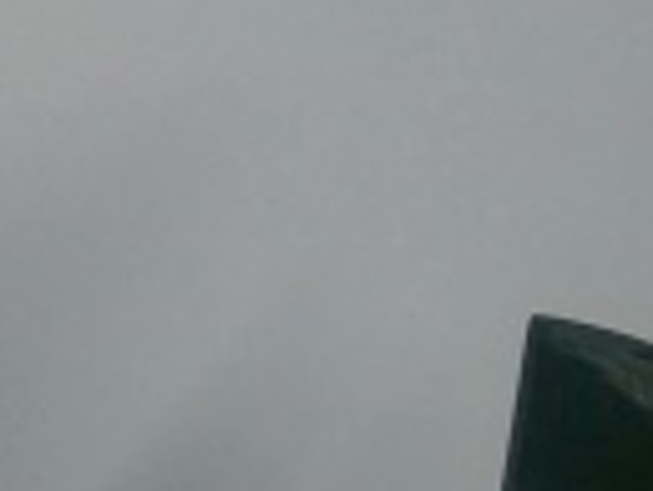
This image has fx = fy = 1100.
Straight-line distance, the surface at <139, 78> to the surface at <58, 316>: sixty-one millimetres.
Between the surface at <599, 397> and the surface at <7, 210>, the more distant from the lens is the surface at <7, 210>.
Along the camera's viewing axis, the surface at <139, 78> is two hundred thirty-two millimetres out.
